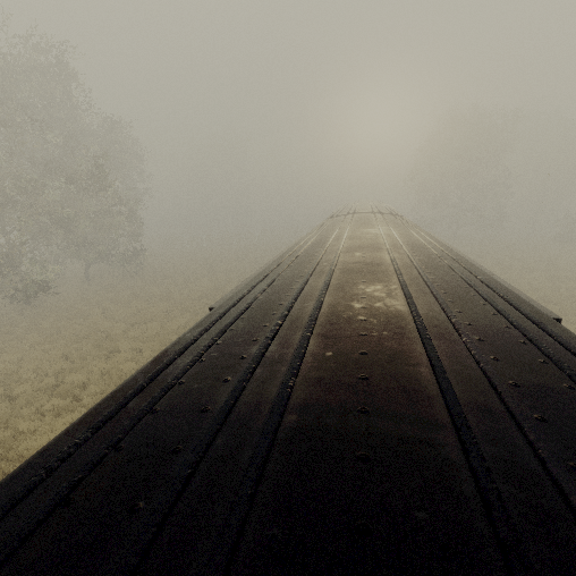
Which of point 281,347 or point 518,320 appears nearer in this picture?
point 281,347

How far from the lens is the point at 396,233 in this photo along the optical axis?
30.7 ft

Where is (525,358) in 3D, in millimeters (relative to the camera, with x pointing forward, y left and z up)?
(2575, -1592, -480)

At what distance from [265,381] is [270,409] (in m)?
0.33

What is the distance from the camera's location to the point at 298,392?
2010 millimetres

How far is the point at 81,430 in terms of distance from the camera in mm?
2035

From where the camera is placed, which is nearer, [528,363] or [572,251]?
[528,363]

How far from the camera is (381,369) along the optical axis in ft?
7.34

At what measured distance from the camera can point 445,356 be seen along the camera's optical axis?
2448 millimetres

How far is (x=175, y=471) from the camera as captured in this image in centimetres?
152

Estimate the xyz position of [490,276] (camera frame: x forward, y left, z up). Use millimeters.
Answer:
(5358, -2829, 163)

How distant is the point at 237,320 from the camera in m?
3.60

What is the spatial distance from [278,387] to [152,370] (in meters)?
1.20

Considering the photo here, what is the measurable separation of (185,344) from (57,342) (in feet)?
57.8

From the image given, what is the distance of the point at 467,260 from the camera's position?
6507 millimetres

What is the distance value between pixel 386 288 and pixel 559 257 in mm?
33758

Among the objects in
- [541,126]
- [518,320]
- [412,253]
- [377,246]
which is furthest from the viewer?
[541,126]

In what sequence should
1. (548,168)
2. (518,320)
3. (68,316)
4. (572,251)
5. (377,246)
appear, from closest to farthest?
(518,320)
(377,246)
(68,316)
(572,251)
(548,168)

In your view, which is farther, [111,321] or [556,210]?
[556,210]

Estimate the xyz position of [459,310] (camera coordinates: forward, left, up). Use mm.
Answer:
(3500, -1580, -208)
